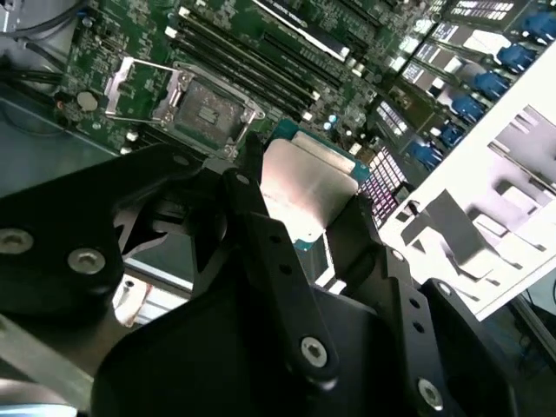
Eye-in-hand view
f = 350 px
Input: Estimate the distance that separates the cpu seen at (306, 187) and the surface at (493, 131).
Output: About 147 millimeters.
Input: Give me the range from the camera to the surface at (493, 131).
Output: About 215 millimeters.
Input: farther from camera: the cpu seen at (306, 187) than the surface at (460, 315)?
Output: Yes.
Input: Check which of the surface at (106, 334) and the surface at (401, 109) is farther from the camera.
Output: The surface at (401, 109).
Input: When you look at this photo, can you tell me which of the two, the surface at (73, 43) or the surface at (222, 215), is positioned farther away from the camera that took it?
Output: The surface at (73, 43).
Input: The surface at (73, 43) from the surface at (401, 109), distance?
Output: About 314 millimeters.
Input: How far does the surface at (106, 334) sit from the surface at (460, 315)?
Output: About 91 millimeters.
